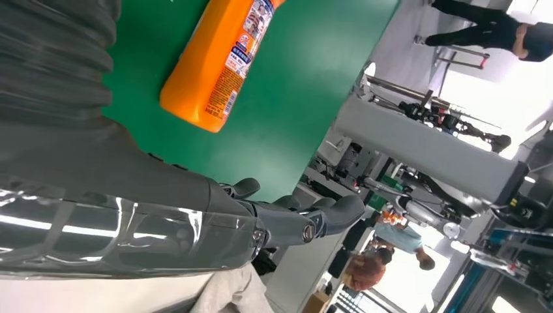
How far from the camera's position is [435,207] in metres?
1.51

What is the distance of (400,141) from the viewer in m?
1.21

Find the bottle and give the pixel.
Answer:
(219,62)
